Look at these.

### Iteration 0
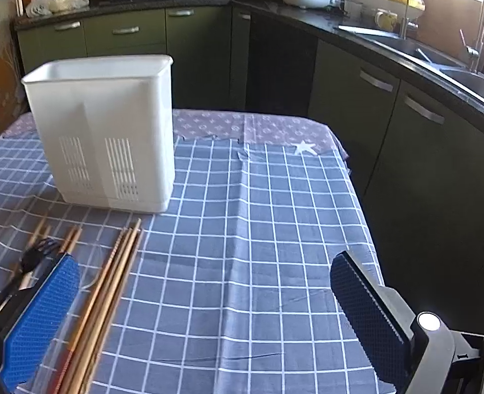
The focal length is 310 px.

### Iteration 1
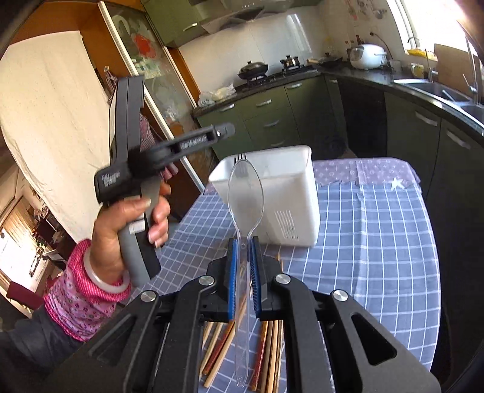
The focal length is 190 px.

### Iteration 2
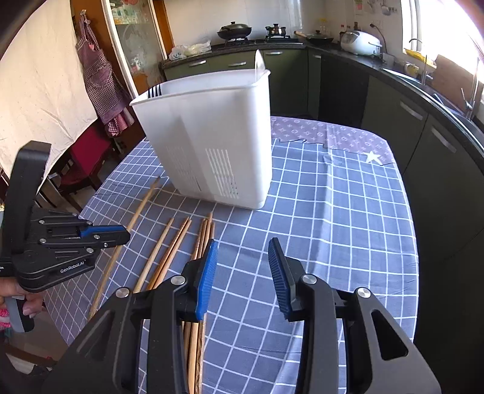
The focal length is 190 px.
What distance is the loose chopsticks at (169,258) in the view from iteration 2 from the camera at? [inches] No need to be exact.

8

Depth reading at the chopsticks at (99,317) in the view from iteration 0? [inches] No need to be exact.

9

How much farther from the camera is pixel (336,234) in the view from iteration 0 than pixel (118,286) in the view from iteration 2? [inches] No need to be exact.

5

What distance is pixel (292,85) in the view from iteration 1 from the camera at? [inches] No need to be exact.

55

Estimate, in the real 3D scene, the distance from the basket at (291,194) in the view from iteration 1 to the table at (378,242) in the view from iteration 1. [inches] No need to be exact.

7

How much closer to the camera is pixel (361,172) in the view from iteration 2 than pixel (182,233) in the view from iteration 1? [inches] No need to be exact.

8

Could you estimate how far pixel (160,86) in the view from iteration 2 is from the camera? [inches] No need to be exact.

7

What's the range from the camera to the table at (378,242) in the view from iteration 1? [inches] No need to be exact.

9

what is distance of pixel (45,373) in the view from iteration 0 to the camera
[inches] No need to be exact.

7

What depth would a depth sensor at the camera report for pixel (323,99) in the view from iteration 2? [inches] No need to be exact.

48

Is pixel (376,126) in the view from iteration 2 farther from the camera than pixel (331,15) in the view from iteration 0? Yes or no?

no

